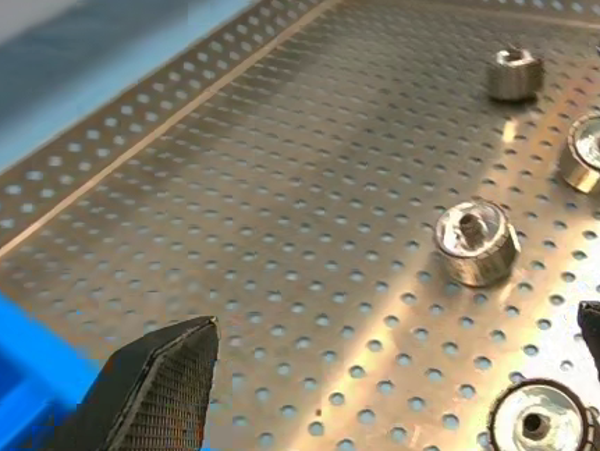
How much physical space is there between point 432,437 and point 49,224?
0.887 ft

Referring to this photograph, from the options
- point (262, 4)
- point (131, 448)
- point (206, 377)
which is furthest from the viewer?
point (262, 4)

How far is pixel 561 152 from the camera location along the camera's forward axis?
295 millimetres

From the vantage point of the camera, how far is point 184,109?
41.8 centimetres

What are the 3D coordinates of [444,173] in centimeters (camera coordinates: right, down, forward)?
(8.3, -3.0, 31.1)

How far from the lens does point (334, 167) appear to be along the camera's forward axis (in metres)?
0.34

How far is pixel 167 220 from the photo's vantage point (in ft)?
1.10

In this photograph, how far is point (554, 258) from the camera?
0.25 m

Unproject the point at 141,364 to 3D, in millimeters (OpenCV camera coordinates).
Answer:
(-22, 20, 79)

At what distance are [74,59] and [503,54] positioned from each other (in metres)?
0.36

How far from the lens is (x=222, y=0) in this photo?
52.2 cm

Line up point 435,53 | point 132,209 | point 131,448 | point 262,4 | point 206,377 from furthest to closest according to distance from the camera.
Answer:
point 262,4
point 435,53
point 132,209
point 206,377
point 131,448

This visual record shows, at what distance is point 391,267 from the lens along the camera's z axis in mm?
272

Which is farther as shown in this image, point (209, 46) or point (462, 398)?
point (209, 46)

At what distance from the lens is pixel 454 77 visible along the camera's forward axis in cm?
37.6

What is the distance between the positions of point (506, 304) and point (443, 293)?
29 millimetres

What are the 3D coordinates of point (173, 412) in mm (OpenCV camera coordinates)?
(-19, 28, 81)

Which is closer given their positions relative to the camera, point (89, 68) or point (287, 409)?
point (287, 409)

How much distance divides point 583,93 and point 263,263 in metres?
0.23

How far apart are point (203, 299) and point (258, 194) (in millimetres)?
80

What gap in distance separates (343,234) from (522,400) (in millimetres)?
127

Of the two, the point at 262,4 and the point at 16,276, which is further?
the point at 262,4

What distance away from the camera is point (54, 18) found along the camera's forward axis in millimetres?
570
